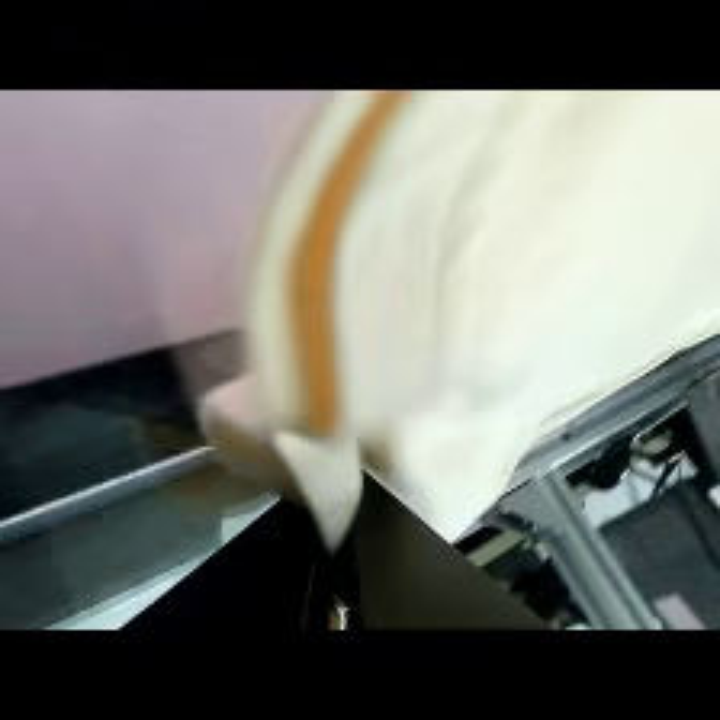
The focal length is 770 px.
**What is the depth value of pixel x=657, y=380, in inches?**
I'd say 19.2 in.

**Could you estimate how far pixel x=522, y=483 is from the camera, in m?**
I'd estimate 0.440 m.

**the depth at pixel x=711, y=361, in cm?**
I'd say 52.0 cm.

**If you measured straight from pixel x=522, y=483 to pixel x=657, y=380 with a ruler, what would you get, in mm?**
122 mm

